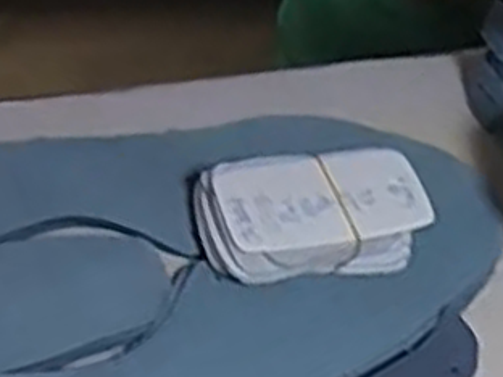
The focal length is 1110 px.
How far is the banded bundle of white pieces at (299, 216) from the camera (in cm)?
53.7
